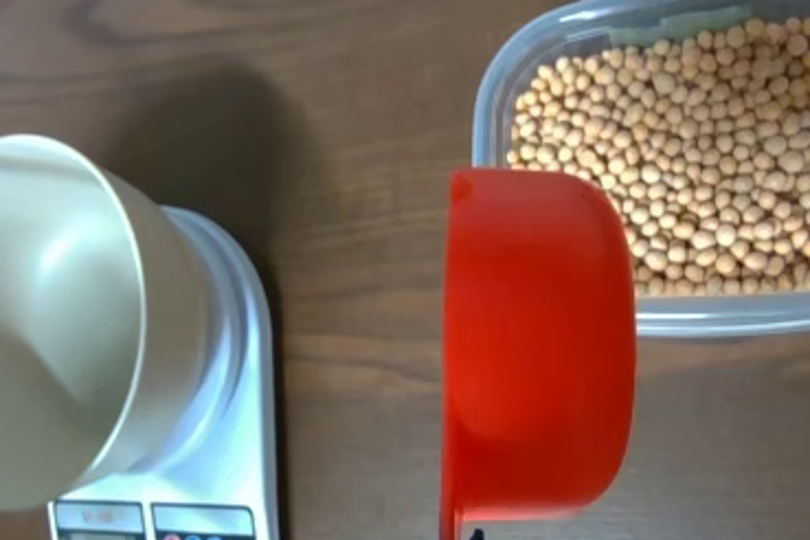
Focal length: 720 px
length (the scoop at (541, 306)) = 5.2 cm
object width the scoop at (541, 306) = 2.7 cm
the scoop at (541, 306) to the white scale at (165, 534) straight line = 33.9 cm
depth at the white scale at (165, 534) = 38.0 cm
